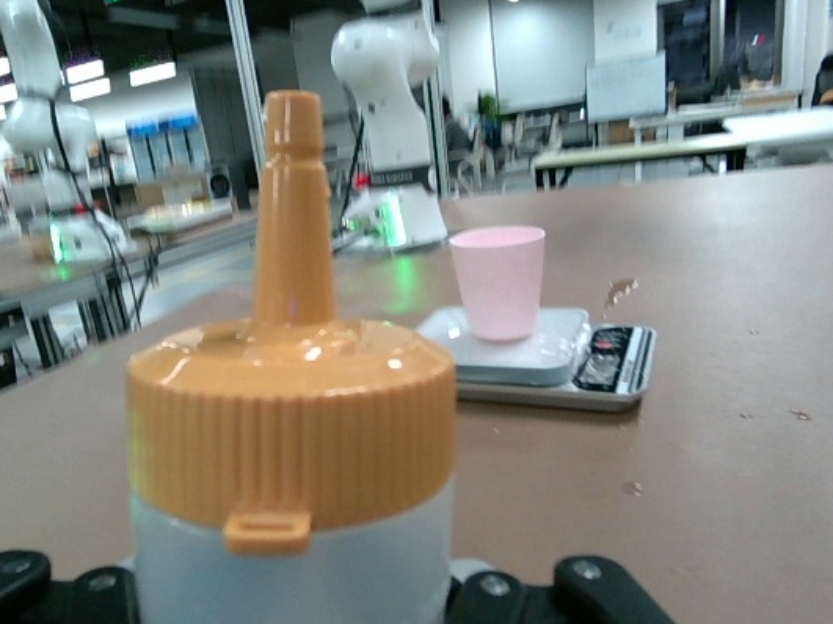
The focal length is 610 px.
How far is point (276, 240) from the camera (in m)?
0.100
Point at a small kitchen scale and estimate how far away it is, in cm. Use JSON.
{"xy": [579, 364], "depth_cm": 47.7}
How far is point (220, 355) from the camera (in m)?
0.090
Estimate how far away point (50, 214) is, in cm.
157.2
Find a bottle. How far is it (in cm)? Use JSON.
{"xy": [294, 428], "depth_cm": 7.9}
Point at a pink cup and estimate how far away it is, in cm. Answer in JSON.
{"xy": [496, 259], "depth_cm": 47.1}
